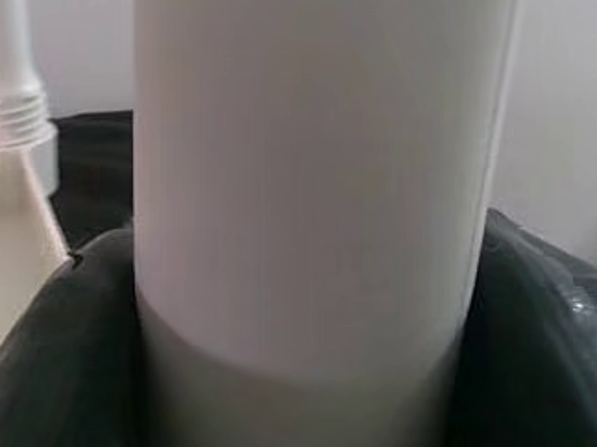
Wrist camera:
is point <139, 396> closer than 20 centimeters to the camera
Yes

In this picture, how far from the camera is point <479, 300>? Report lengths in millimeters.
Approx. 73 millimeters

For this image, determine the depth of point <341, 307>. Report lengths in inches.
Approx. 2.6 inches

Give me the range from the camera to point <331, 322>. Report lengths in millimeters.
Approx. 66 millimeters

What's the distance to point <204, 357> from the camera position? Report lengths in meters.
Approx. 0.070 meters

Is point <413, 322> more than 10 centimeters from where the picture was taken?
No

